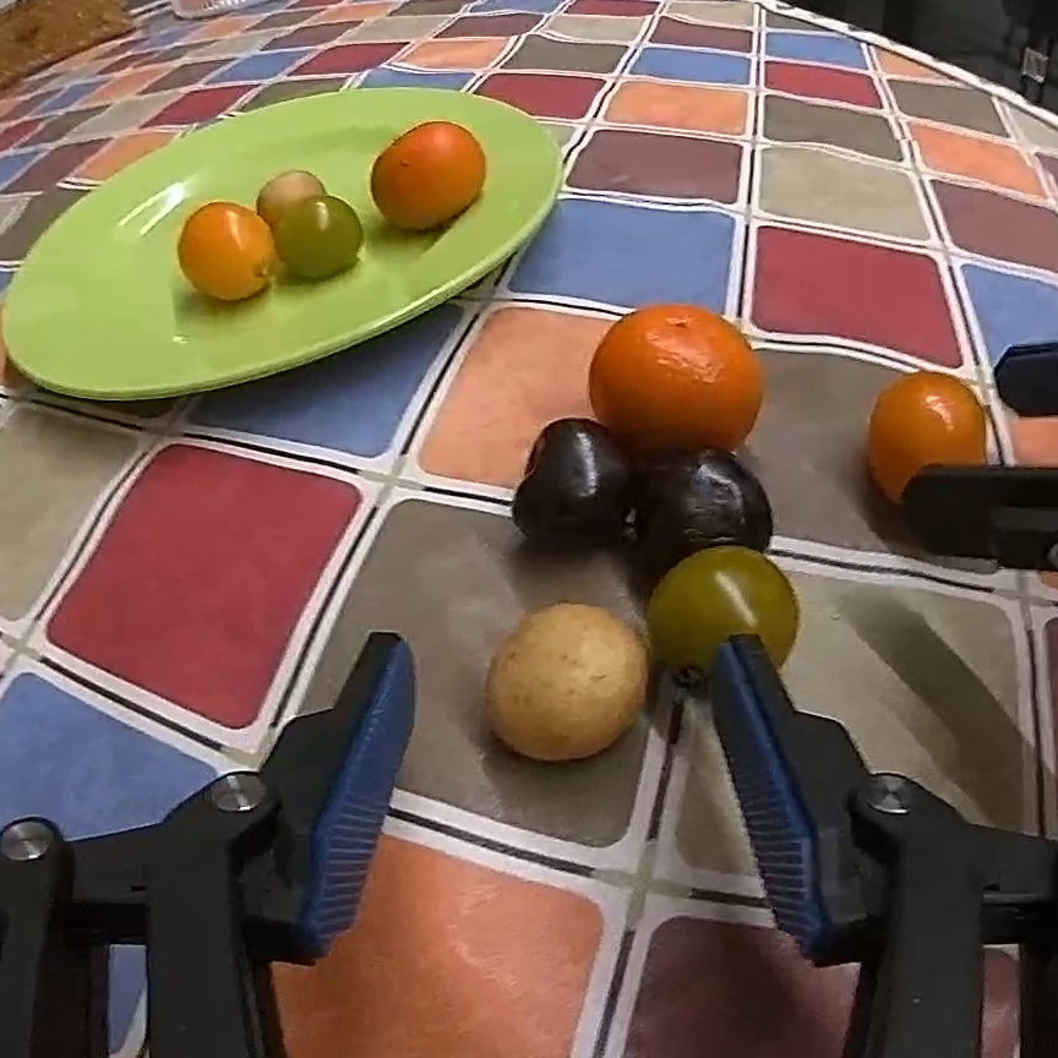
is the small round tan fruit at (567, 675) thinner than 1 cm across
(Y/N) N
distance camera the green plate at (104, 315) 22.6 cm
Camera distance of the wicker box at (77, 11)? 63.8 cm
distance the wicker box at (77, 11) and the green plate at (104, 315) 75.8 cm
Length of the straight line joining the green fruit at (724, 592) and the small round tan fruit at (567, 675)? 3.1 cm
